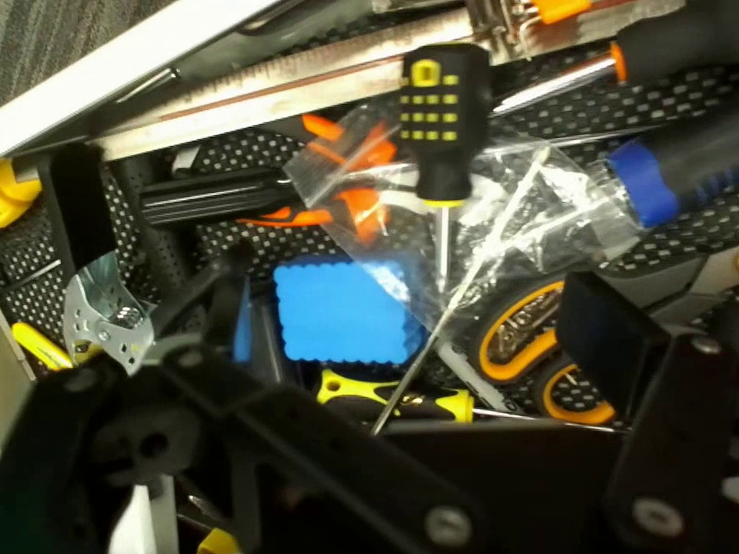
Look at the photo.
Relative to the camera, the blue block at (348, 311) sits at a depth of 24.7 centimeters.
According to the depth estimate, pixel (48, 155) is 25.2 centimeters from the camera.
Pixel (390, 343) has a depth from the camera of 24.6 centimeters.
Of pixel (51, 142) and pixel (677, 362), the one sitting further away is pixel (51, 142).
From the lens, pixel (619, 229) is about 24.2 centimeters away.
